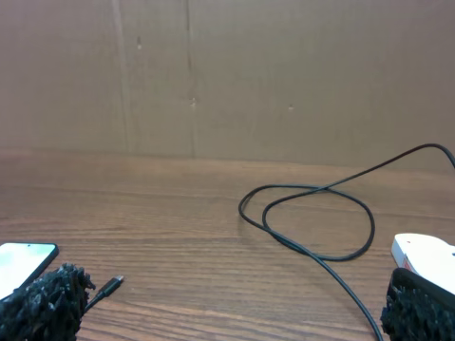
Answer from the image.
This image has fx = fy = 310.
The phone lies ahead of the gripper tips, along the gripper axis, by 20.3 centimeters.
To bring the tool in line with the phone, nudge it left.
